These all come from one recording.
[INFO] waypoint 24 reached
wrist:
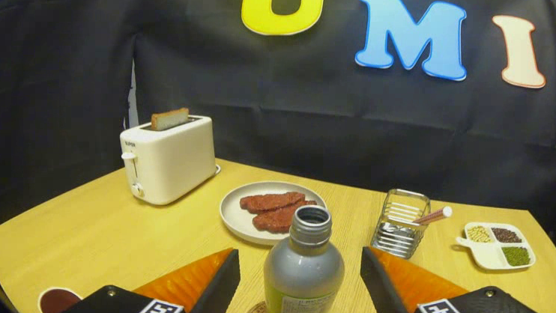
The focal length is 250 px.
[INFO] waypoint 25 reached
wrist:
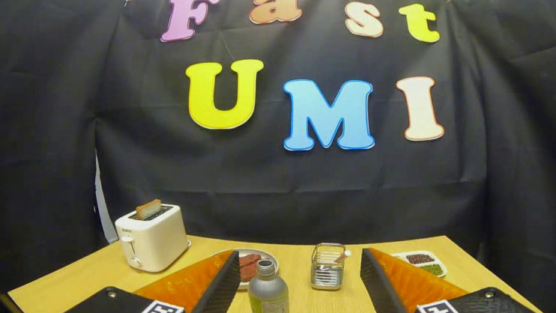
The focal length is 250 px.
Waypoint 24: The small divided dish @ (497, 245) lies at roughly 0.271 metres from the camera.
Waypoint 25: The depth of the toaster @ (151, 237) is 0.516 metres.
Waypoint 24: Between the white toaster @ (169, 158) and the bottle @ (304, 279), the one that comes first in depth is the bottle.
